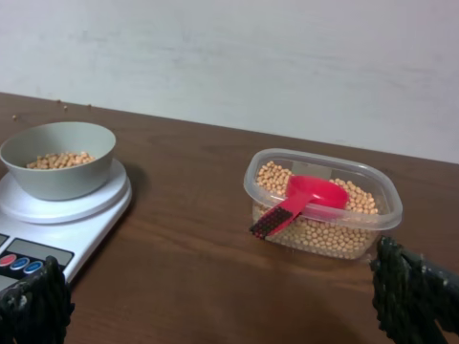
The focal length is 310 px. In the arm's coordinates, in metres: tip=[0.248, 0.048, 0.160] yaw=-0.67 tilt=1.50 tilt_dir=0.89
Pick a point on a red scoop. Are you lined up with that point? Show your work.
Red scoop: pixel (310, 189)
Where the gripper would land if lowered vertically: below the picture
Gap right in the picture ≈ 0.112 m
Gap up in the picture ≈ 0.210 m
Picture right, in the arm's axes = (cos(yaw), sin(yaw)) = (cos(-0.67), sin(-0.67)) = (0.784, -0.621)
Picture up, in the arm's axes = (-sin(yaw), cos(yaw)) = (0.621, 0.784)
Move = gap right × picture right + gap up × picture up = 0.112 × (0.784, -0.621) + 0.210 × (0.621, 0.784) = (0.218, 0.095) m
New position = tip + move = (0.248, 0.048) + (0.218, 0.095) = (0.466, 0.143) m
Length of the move = √(0.218² + 0.095²) = 0.238 m
Lined up (within 0.02 m)? 0.238 ≥ 0.02, so no
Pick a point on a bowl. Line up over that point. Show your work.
Bowl: pixel (58, 184)
Where the gripper would land if lowered vertically: below the picture
Gap right in the picture ≈ -0.145 m
Gap up in the picture ≈ 0.199 m
Picture right, in the arm's axes = (cos(yaw), sin(yaw)) = (cos(-0.67), sin(-0.67)) = (0.784, -0.621)
Picture up, in the arm's axes = (-sin(yaw), cos(yaw)) = (0.621, 0.784)
Move = gap right × picture right + gap up × picture up = -0.145 × (0.784, -0.621) + 0.199 × (0.621, 0.784) = (0.010, 0.246) m
New position = tip + move = (0.248, 0.048) + (0.010, 0.246) = (0.258, 0.294) m
Length of the move = √(0.010² + 0.246²) = 0.246 m
Already lined up (within 0.02 m)? 0.246 ≥ 0.02, so no
